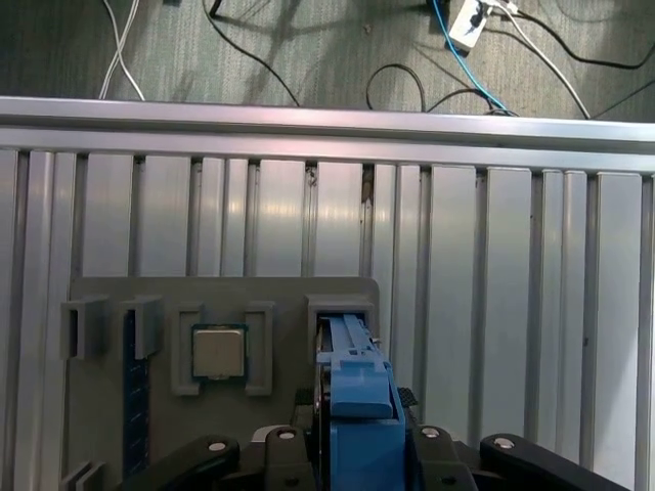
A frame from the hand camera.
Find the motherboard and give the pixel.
I can't spot any motherboard.
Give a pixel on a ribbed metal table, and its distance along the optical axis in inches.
(491, 287), 11 inches
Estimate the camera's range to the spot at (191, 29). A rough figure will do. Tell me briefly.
The camera is 44 inches from the spot at (191, 29).
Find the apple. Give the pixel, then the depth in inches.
I can't see the apple here.
